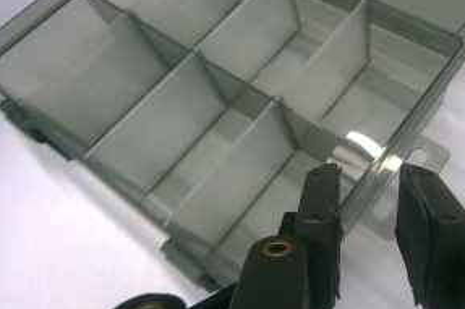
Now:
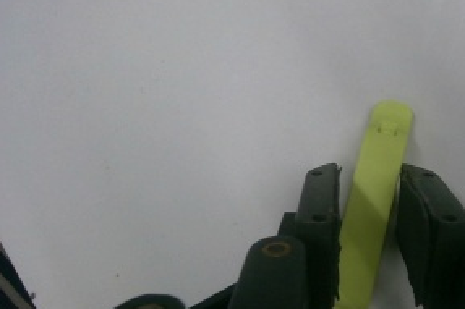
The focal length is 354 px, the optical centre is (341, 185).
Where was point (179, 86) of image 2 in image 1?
out of view
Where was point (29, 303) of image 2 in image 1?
out of view
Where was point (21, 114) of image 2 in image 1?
out of view
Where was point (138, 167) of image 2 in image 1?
out of view
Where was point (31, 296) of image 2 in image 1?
out of view
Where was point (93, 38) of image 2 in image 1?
out of view
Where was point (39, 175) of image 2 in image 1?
out of view
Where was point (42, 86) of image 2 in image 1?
out of view
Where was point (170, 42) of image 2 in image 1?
out of view
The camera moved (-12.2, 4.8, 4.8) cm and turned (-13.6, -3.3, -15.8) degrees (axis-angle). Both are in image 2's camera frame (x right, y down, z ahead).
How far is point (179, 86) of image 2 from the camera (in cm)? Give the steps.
In image 1: out of view, so can't triangulate
Estimated depth ≈ 12.6 cm
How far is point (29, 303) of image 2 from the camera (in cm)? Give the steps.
In image 1: out of view, so can't triangulate
Estimated depth ≈ 11.6 cm
